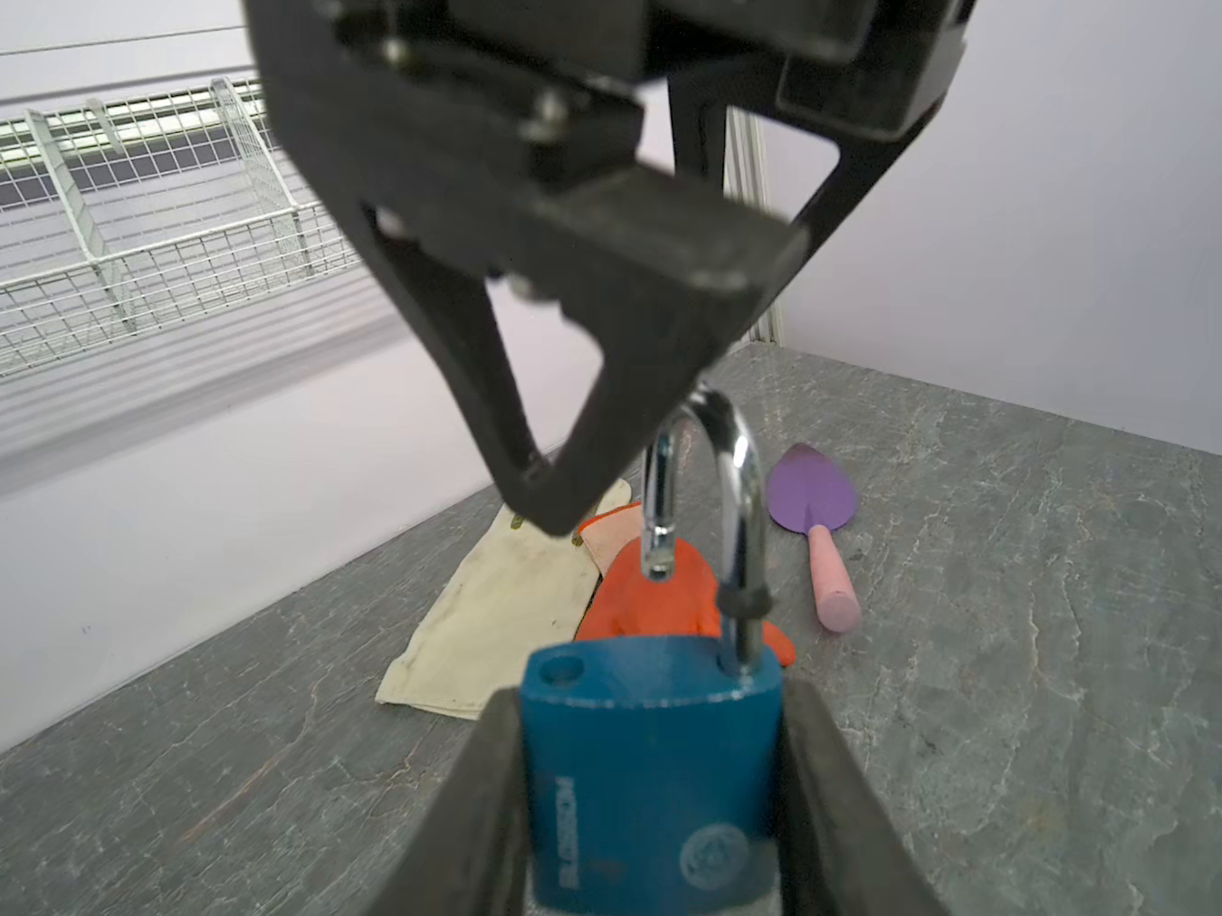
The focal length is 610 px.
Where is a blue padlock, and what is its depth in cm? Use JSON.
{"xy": [650, 720], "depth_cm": 7.8}
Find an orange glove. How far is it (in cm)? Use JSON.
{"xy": [638, 606], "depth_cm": 42.3}
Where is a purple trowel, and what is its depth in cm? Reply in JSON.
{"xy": [813, 501], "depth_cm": 50.7}
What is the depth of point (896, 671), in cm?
36.7
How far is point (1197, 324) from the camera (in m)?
0.490
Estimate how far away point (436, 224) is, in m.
0.068
